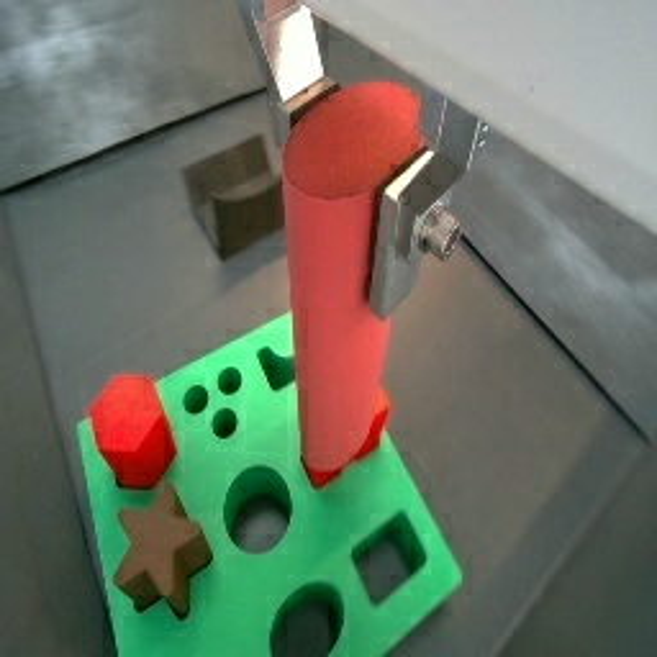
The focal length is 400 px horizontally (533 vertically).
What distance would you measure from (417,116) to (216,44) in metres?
0.595

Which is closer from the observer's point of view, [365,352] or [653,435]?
[365,352]

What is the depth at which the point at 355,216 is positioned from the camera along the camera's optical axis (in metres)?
0.129

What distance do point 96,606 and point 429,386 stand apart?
1.106ft

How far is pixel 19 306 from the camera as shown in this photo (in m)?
0.427

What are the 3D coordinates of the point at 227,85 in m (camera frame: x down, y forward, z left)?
(-0.293, 0.636, 0.149)

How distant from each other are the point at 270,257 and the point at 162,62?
301mm

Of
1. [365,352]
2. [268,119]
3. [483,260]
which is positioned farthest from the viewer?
[268,119]

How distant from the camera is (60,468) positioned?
1.164ft

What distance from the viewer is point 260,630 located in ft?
0.904

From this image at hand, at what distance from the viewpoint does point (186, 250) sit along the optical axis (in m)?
0.497

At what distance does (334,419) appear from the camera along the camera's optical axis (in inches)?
8.00

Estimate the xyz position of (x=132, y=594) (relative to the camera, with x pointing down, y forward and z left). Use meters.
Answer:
(0.124, 0.251, 0.119)

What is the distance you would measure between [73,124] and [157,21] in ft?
0.552

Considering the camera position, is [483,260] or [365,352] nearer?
[365,352]

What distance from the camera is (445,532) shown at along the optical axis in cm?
36.2

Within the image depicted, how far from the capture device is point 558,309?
469mm

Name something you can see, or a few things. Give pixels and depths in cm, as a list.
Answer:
- board (411, 596): 29.1 cm
